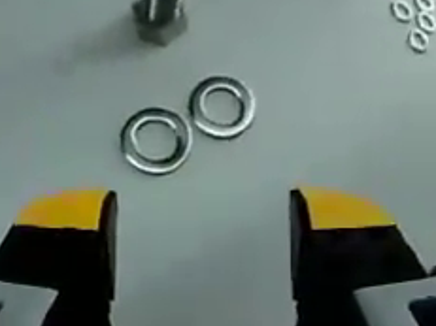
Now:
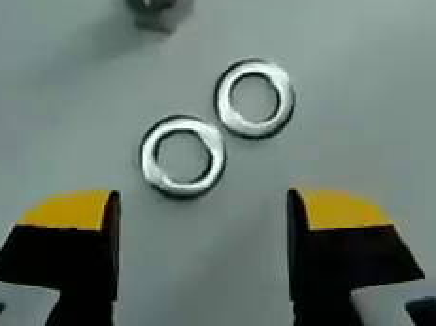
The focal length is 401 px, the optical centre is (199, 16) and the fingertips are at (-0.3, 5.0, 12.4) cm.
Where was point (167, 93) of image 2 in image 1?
[152, 91]
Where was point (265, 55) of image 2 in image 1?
[238, 77]
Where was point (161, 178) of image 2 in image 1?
[136, 156]
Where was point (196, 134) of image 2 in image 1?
[170, 126]
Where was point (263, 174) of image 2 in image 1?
[221, 165]
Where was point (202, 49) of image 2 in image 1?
[188, 63]
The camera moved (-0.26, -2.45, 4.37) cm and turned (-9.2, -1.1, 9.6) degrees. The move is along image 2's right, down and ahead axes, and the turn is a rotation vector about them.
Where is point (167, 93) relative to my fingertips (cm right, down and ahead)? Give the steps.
Match in image 1: (152, 91)
Lens distortion: small
With the camera's turn undone = (152, 91) rotated by (9.2, 1.1, -9.6) degrees = (168, 32)
Shift in y = 32 - 93 = -61 px
Pixels from centre = 32 - 16 = 16 px
Depth = (focal length × move down - pixels from centre × move ahead) / shift = (401 × (-2.45) - 16 × 4.37) / (-61) = (-982.45 - 69.92) / (-61) = -1052.37 / (-61) = 17.3 cm
Right of the camera = (x - centre x) × depth / focal length = (167 - 199) × 17.3 / 401 = -1.4 cm
Down from the camera = (y - centre y) × depth / focal length = (93 - 16) × 17.3 / 401 = 3.3 cm
From the fingertips = (right, down, depth) - fingertips = (-1.4, 3.3, 17.3) - (-0.3, 5.0, 12.4) = (-1.1, -1.7, 4.9) cm
Is that point where the fingertips would close? no
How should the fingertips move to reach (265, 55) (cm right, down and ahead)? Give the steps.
Match in image 1: (238, 77)
Lens distortion: small
With the camera's turn undone = (238, 77) rotated by (9.2, 1.1, -9.6) degrees = (250, 5)
Shift in y = 5 - 55 = -50 px
Pixels from centre = 5 - 16 = -11 px
Depth = (focal length × move down - pixels from centre × move ahead) / shift = (401 × (-2.45) - (-11) × 4.37) / (-50) = (-982.45 - (-48.07)) / (-50) = -934.38 / (-50) = 18.7 cm
Right of the camera = (x - centre x) × depth / focal length = (265 - 199) × 18.7 / 401 = 3.1 cm
Down from the camera = (y - centre y) × depth / focal length = (55 - 16) × 18.7 / 401 = 1.8 cm
From the fingertips = (right, down, depth) - fingertips = (3.1, 1.8, 18.7) - (-0.3, 5.0, 12.4) = (3.4, -3.2, 6.3) cm
Is that point where the fingertips would close? no
